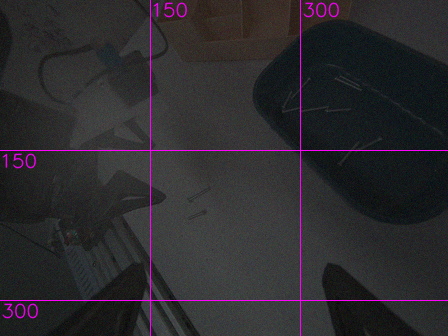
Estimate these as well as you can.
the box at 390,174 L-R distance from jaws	Right 0.203 metres.
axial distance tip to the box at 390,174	0.149 metres.
